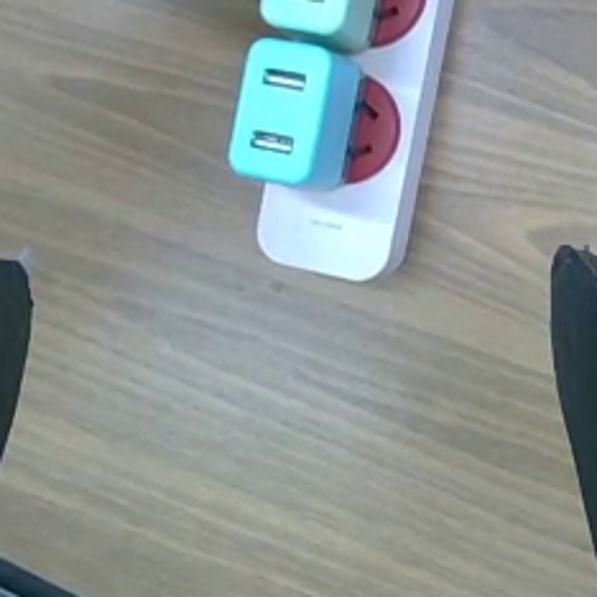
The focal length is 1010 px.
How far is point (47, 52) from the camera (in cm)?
38.8
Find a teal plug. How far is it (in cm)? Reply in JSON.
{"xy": [297, 103], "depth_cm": 28.3}
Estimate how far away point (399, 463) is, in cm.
34.8
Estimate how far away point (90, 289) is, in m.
0.379
